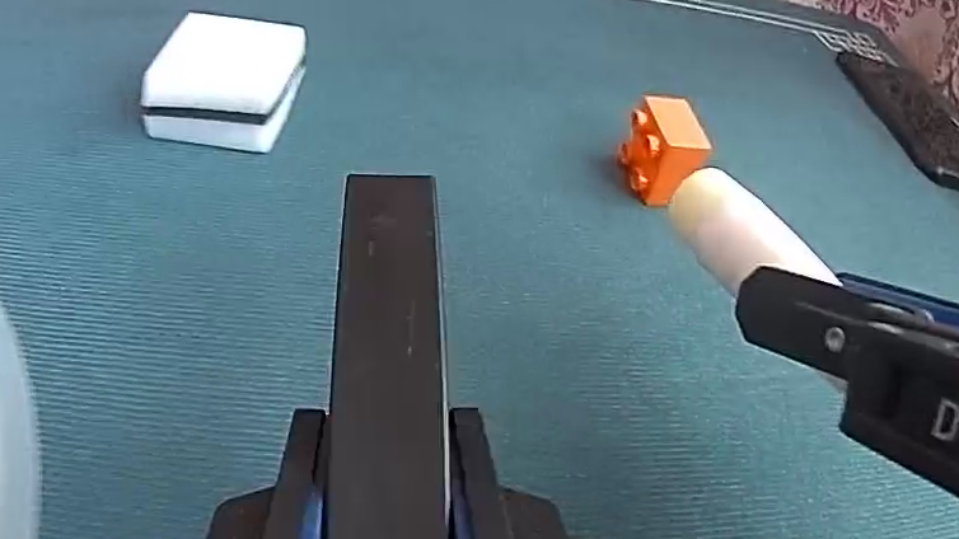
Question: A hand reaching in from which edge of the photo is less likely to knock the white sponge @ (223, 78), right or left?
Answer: right

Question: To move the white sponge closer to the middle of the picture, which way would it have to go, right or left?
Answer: right

